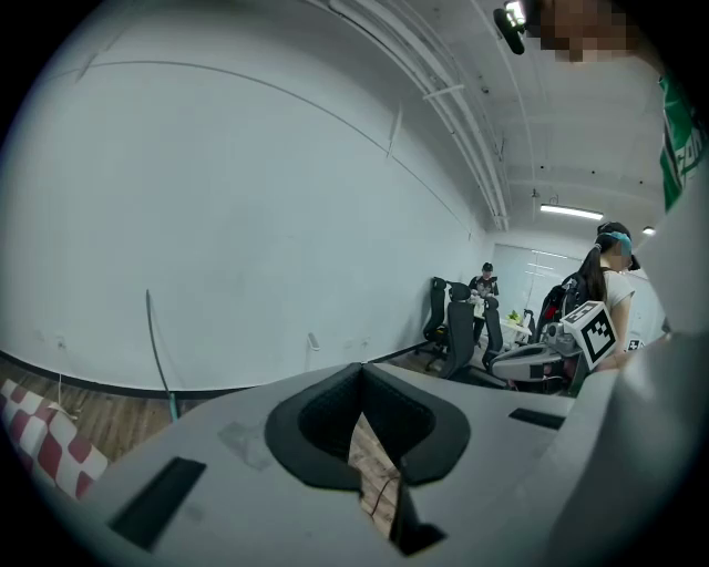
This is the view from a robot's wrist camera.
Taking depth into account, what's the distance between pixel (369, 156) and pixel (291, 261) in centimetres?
Approximately 101.9 centimetres
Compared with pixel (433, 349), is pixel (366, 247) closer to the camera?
Yes
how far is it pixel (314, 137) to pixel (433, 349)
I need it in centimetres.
Approximately 271.1 centimetres
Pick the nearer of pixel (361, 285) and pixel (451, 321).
Pixel (451, 321)
